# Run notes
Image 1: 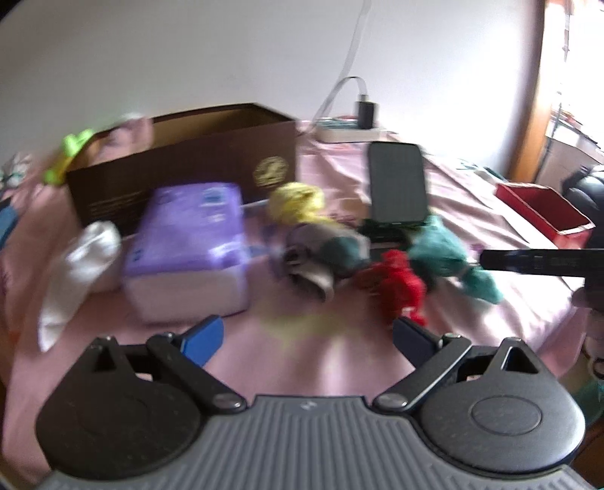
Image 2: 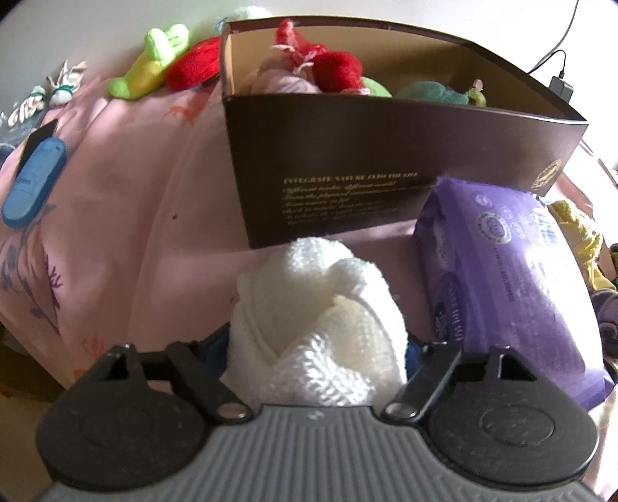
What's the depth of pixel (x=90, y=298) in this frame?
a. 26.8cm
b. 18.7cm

b

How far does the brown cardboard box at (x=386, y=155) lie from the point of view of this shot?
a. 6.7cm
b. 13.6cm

b

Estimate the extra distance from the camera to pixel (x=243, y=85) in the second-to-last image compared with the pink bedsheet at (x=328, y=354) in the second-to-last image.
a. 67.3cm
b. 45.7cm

b

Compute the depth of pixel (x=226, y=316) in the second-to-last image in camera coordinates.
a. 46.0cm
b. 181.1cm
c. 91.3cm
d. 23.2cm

d

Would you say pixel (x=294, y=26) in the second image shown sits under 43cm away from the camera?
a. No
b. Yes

b

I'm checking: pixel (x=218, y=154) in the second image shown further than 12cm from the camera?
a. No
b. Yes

b

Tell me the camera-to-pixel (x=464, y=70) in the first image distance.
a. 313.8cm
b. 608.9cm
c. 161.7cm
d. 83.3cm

d

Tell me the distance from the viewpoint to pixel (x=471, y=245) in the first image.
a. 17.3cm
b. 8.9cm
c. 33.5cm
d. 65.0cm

c

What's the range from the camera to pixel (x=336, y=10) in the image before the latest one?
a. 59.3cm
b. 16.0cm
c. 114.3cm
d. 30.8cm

a

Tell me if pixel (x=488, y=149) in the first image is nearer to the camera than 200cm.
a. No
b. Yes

b

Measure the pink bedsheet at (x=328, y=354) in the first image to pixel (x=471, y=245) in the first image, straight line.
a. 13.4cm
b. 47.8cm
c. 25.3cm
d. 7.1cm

c

